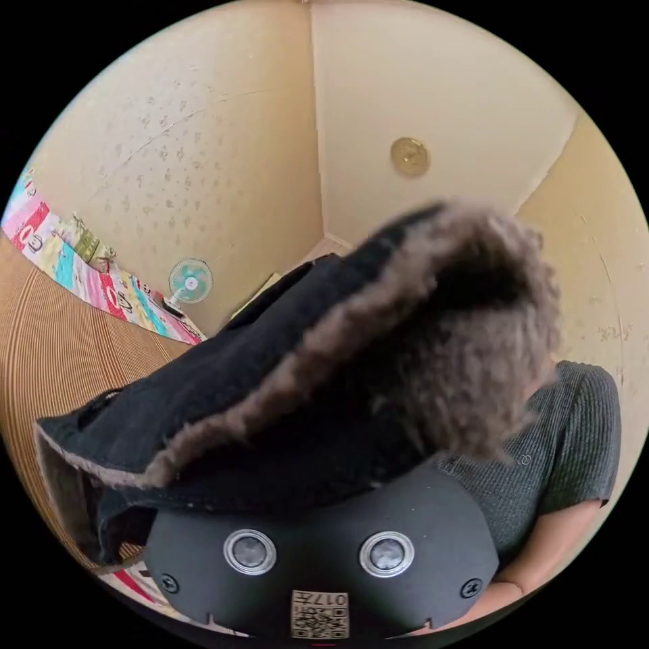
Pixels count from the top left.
| depth difference (point (228, 312) farther than point (207, 250)) | 0.91m |
| depth difference (point (239, 255) farther than point (231, 229)) | 0.37m |
| depth difference (point (259, 286) farther than point (198, 208)) | 1.60m |
